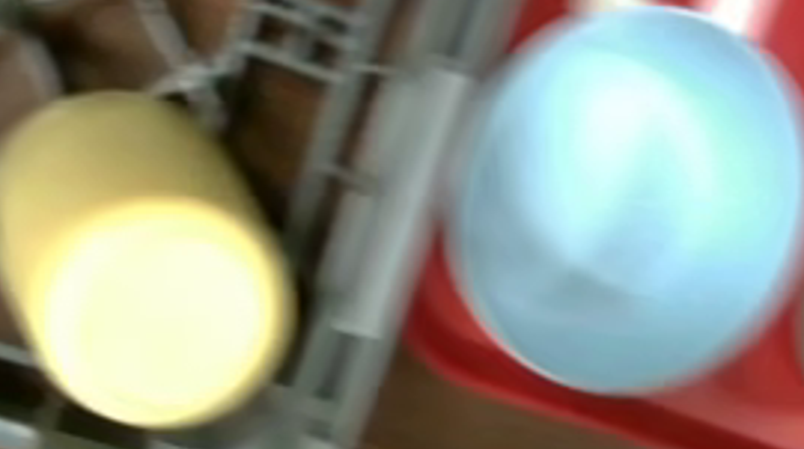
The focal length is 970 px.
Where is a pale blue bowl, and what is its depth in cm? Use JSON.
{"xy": [638, 188], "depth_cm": 34.3}
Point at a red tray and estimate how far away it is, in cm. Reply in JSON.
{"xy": [751, 420], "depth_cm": 38.1}
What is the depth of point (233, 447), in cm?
28.7
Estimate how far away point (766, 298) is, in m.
0.315
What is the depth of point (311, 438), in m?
0.245
